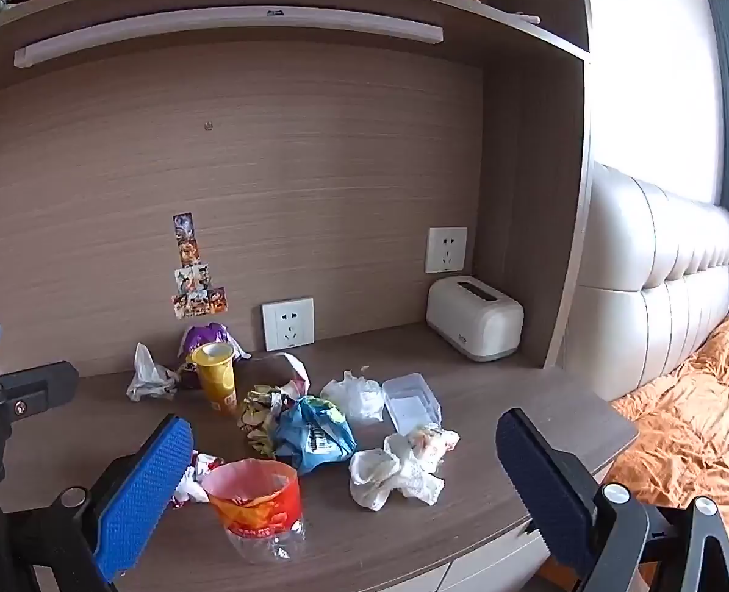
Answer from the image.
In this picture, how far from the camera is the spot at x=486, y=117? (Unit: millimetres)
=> about 608 millimetres
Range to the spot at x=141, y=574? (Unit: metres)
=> about 0.225 metres
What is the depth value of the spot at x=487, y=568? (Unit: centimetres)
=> about 40.2 centimetres
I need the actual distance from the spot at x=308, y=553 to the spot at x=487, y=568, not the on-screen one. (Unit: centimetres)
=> about 29.7 centimetres
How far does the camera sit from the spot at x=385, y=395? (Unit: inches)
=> about 19.2 inches
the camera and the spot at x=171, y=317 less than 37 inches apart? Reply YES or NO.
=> YES
